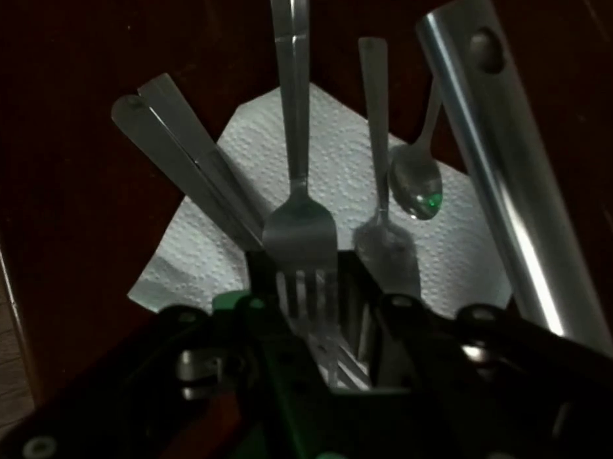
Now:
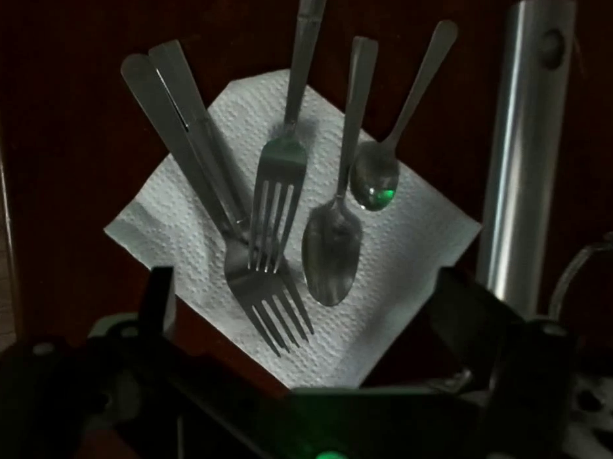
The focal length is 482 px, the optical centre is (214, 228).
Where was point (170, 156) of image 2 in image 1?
[186, 199]
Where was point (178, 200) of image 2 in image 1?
[205, 247]
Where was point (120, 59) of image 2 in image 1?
[109, 105]
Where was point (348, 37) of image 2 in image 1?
[353, 39]
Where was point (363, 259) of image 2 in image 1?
[423, 276]
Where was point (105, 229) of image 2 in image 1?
[129, 295]
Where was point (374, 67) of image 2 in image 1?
[387, 66]
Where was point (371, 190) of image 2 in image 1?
[419, 198]
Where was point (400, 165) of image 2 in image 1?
[438, 165]
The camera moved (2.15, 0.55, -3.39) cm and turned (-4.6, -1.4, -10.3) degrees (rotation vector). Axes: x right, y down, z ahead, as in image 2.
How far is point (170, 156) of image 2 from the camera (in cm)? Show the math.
Same point in image 1: (186, 199)
Lens distortion: small
Without the rotation = (186, 199) rotated by (4.6, 1.4, 10.3) degrees = (207, 157)
Parallax in x = 207 - 170 = 37 px
Pixels from centre = 207 - 214 = -7 px
Depth = (focal length × move right - pixels from centre × move ahead) / parallax = (482 × 2.15 - (-7) × (-3.39)) / 37 = (1036.3 - 23.73) / 37 = 1012.57 / 37 = 27.4 cm
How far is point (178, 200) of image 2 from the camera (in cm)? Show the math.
Same point in image 1: (205, 247)
Lens distortion: small
Without the rotation = (205, 247) rotated by (4.6, 1.4, 10.3) degrees = (217, 208)
Parallax in x = 217 - 178 = 39 px
Pixels from centre = 217 - 214 = 3 px
Depth = (focal length × move right - pixels from centre × move ahead) / parallax = (482 × 2.15 - 3 × (-3.39)) / 39 = (1036.3 - (-10.17)) / 39 = 1046.47 / 39 = 26.8 cm
